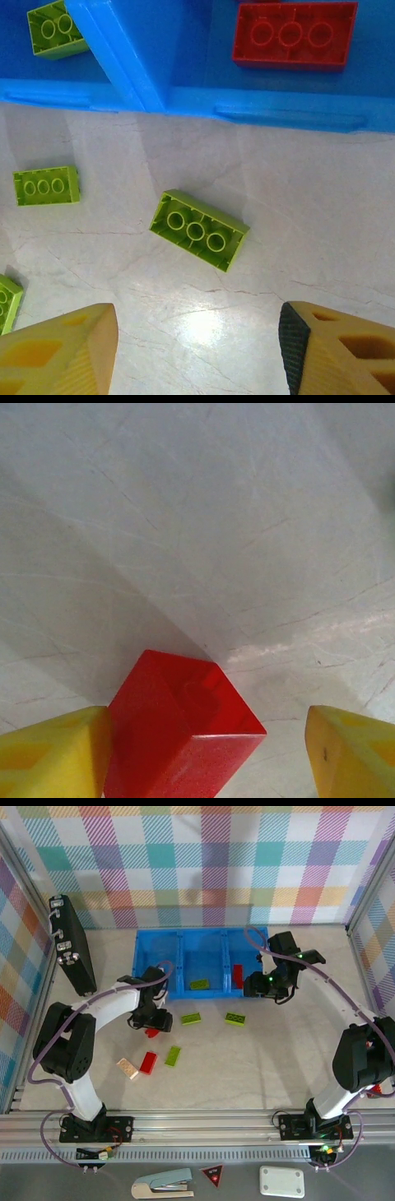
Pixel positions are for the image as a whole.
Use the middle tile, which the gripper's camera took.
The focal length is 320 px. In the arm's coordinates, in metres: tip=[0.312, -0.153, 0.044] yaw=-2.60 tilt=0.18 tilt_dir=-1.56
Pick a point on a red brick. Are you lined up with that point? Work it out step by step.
Red brick: pixel (182, 732)
Going straight down, the gripper lands at: (208, 723)
Offset right in the picture ~ -0.007 m
Offset up in the picture ~ 0.004 m
Picture right, in the arm's axes = (cos(yaw), sin(yaw)) = (cos(-2.60), sin(-2.60)) = (-0.857, -0.516)
Picture up, in the arm's axes = (-sin(yaw), cos(yaw)) = (0.516, -0.857)
Move = offset right * picture right + offset up * picture up = -0.007 * (-0.857, -0.516) + 0.004 * (0.516, -0.857) = (0.008, 0.000) m
Goal = tip + move = (0.312, -0.153) + (0.008, 0.000) = (0.320, -0.153) m
Distance to move = sqrt(0.008**2 + 0.000**2) = 0.008 m
Lined up (within 0.02 m)? 0.008 < 0.02, so yes
